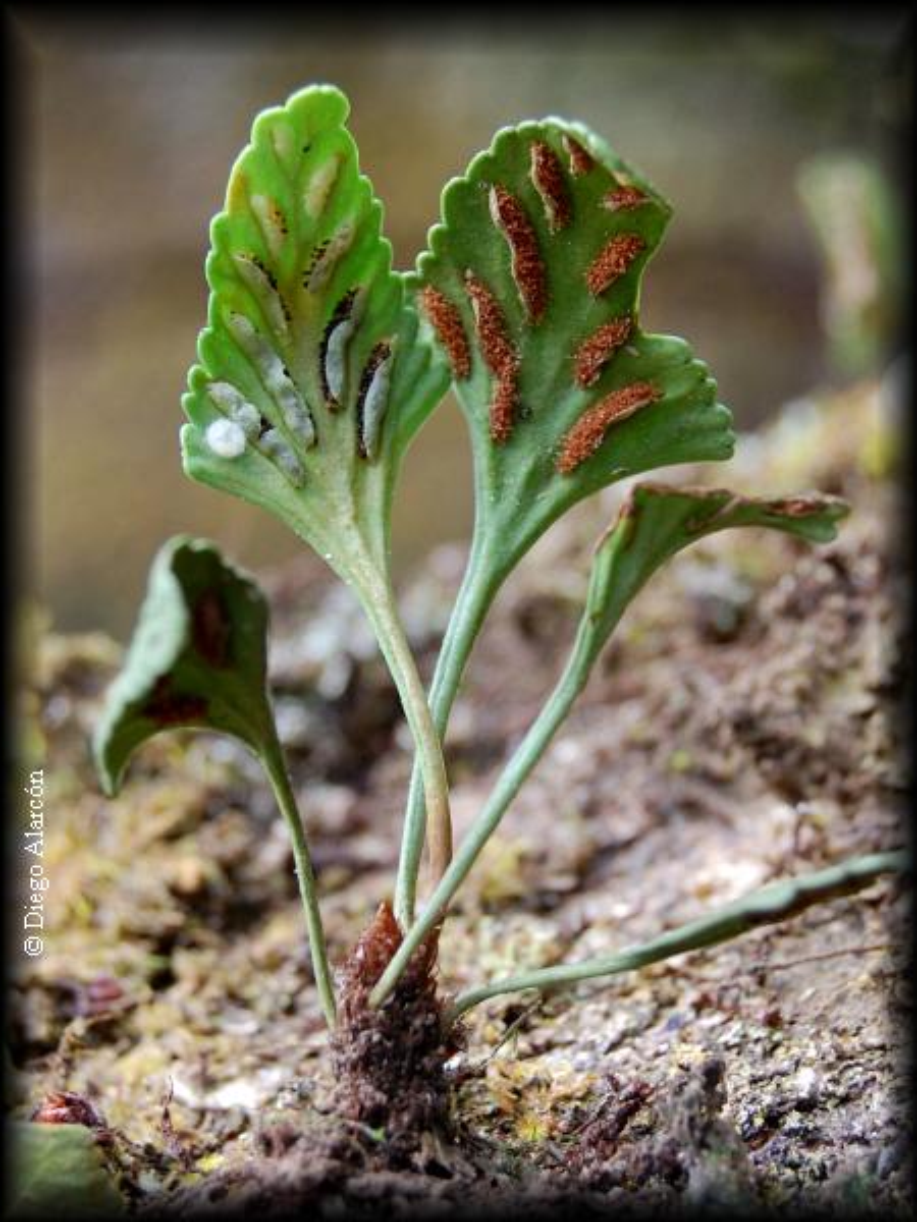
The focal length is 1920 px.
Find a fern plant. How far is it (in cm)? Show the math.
Location: (347, 445)
Edges: (339, 94), (453, 1015)
Apparent span = √((453 - 339)² + (1015 - 94)²) = 928 px
Actual span ≈ 4.4 cm
Depth = focal length × actual span / apparent span = 1920 × 4.4 / 928 = 9.1 cm
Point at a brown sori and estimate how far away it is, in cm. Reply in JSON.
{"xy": [496, 357], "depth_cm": 9.2}
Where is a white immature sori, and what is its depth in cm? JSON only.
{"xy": [274, 379], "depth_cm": 9.1}
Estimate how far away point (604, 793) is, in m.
0.129
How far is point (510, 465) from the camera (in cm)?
9.3
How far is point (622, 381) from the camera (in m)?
0.091
